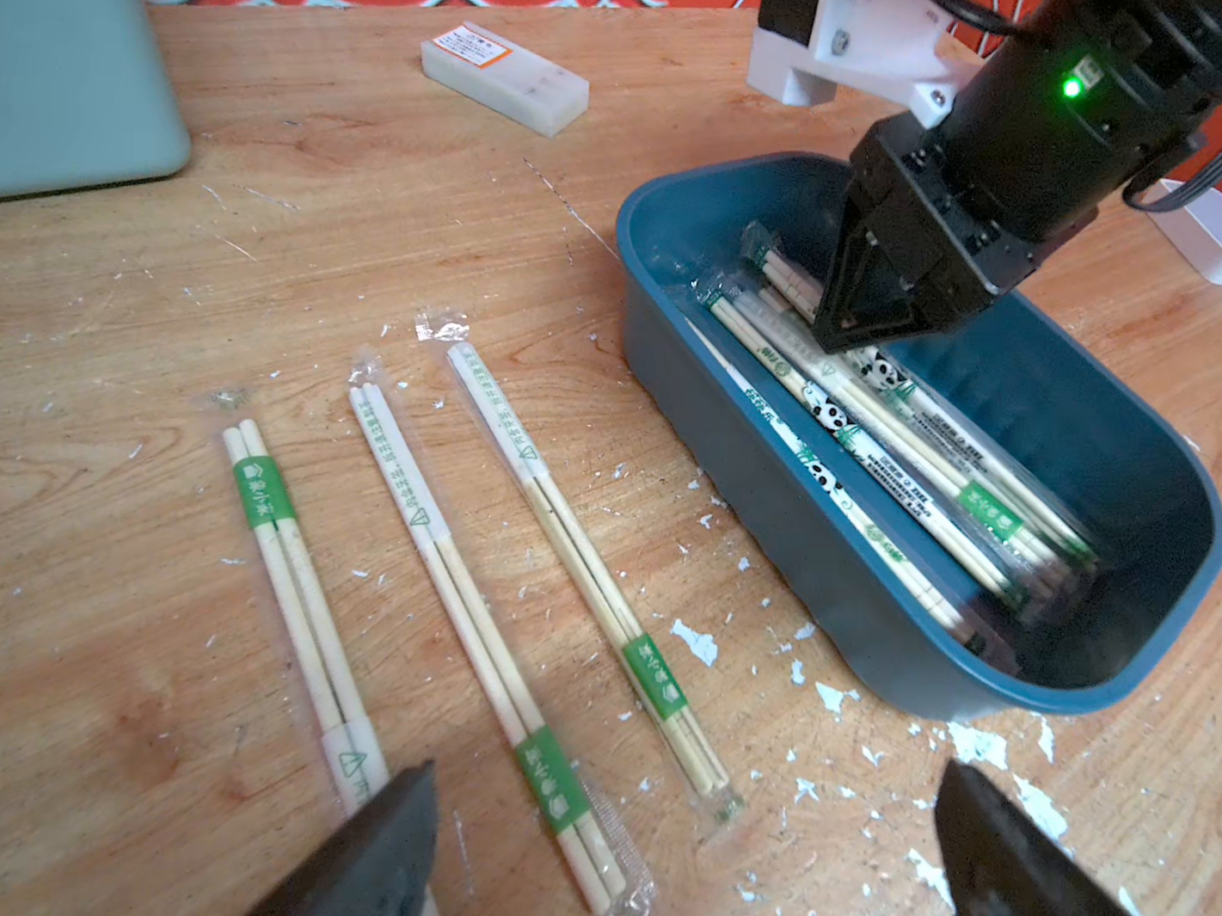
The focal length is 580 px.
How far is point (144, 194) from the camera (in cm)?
27.0
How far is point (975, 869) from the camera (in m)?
0.075
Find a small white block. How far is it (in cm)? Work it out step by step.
Position in the image: (502, 79)
Endpoints: (431, 39), (580, 115)
Size in the image = sqrt((580 - 431)^2 + (115 - 39)^2) = 167 px
Physical size ≈ 10.2 cm
Distance = focal length * physical size / size in the image = 580 * 10.2 / 167 = 35.4 cm
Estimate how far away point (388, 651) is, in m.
0.189
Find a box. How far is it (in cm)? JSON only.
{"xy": [739, 466], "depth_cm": 22.3}
